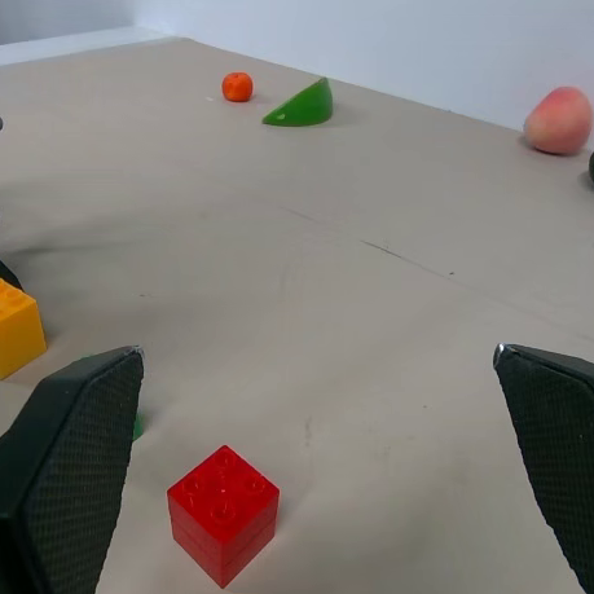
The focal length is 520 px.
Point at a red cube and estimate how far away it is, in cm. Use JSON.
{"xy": [223, 504], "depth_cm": 18.6}
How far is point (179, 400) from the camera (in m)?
0.27
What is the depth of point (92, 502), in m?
0.07
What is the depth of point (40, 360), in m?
0.28
